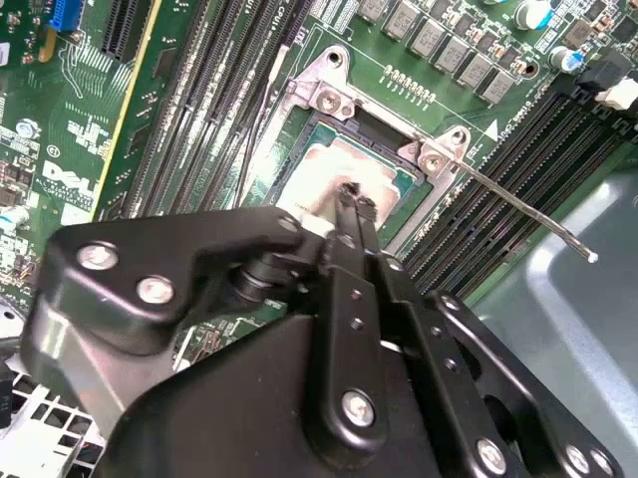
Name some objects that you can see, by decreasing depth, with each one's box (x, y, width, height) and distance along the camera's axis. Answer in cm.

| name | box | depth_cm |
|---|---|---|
| black memory slot | [124, 0, 108, 217] | 15.9 |
| black memory slot | [147, 0, 114, 215] | 15.8 |
| green riser circuit board | [0, 0, 133, 310] | 15.3 |
| green motherboard | [0, 0, 638, 310] | 15.1 |
| black memory slot | [174, 1, 121, 211] | 13.8 |
| black memory slot | [282, 0, 33, 47] | 13.2 |
| cylindrical capacitor | [548, 46, 36, 28] | 13.1 |
| black memory slot | [102, 0, 50, 63] | 12.8 |
| white plastic connector | [595, 78, 43, 33] | 12.6 |

